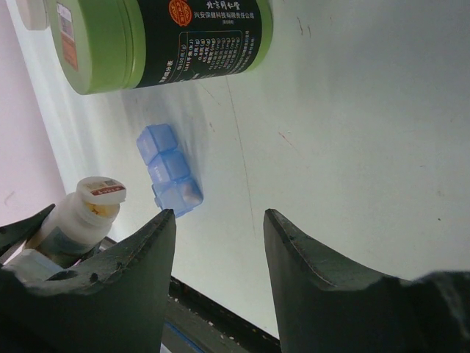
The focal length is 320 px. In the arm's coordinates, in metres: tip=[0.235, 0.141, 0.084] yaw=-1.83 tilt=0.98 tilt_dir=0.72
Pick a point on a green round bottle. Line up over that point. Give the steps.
Green round bottle: at (160, 36)
Spot straight below the gripper: (311, 177)
Error right in the image: about -0.032 m
Error up in the image: about 0.077 m
Image right, in the arm's axes = (cos(yaw), sin(yaw)) = (cos(-1.83), sin(-1.83)) = (-0.256, -0.967)
Image up, in the arm's axes = (-sin(yaw), cos(yaw)) = (0.967, -0.256)
Move = error right * image right + error up * image up = -0.032 * (-0.256, -0.967) + 0.077 * (0.967, -0.256) = (0.083, 0.011) m
New position = tip + move = (0.235, 0.141) + (0.083, 0.011) = (0.318, 0.152) m
Length of the move = sqrt(0.083^2 + 0.011^2) = 0.084 m
Lined up to begin with (within 0.02 m)? 0.084 >= 0.02, so no
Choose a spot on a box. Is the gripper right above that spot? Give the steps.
Box: at (169, 179)
Spot straight below the gripper: (311, 177)
Error right in the image: about -0.132 m
Error up in the image: about -0.039 m
Image right, in the arm's axes = (cos(yaw), sin(yaw)) = (cos(-1.83), sin(-1.83)) = (-0.256, -0.967)
Image up, in the arm's axes = (-sin(yaw), cos(yaw)) = (0.967, -0.256)
Move = error right * image right + error up * image up = -0.132 * (-0.256, -0.967) + (-0.039) * (0.967, -0.256) = (-0.004, 0.138) m
New position = tip + move = (0.235, 0.141) + (-0.004, 0.138) = (0.231, 0.279) m
Length of the move = sqrt((-0.004)^2 + 0.138^2) = 0.138 m
Lined up (within 0.02 m)? 0.138 >= 0.02, so no
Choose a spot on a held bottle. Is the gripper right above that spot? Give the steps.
Held bottle: at (80, 216)
Spot straight below the gripper: (311, 177)
Error right in the image: about -0.145 m
Error up in the image: about -0.056 m
Image right, in the arm's axes = (cos(yaw), sin(yaw)) = (cos(-1.83), sin(-1.83)) = (-0.256, -0.967)
Image up, in the arm's axes = (-sin(yaw), cos(yaw)) = (0.967, -0.256)
Move = error right * image right + error up * image up = -0.145 * (-0.256, -0.967) + (-0.056) * (0.967, -0.256) = (-0.017, 0.155) m
New position = tip + move = (0.235, 0.141) + (-0.017, 0.155) = (0.218, 0.296) m
Length of the move = sqrt((-0.017)^2 + 0.155^2) = 0.156 m
Lined up (within 0.02 m)? 0.156 >= 0.02, so no
